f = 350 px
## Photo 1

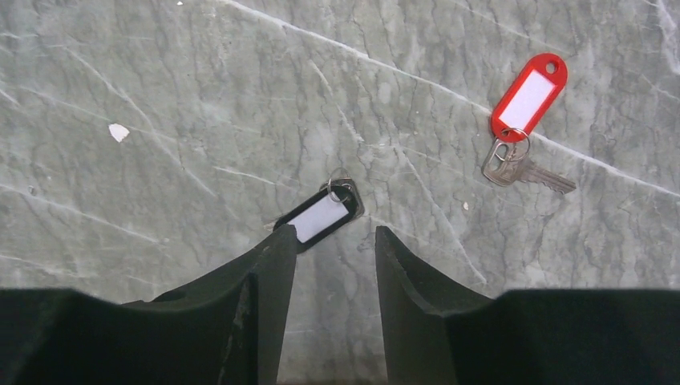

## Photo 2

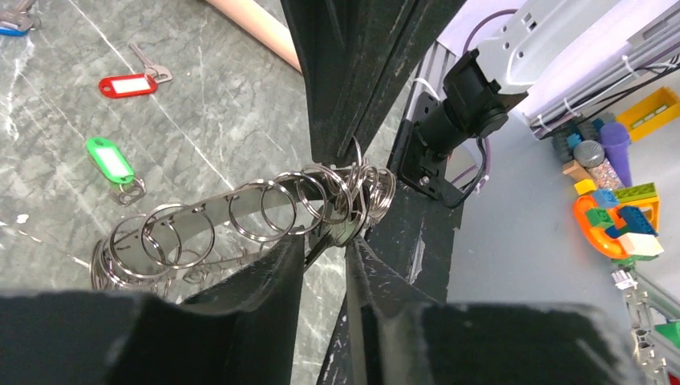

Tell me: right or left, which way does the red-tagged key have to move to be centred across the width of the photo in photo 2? right
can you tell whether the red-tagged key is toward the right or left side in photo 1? right
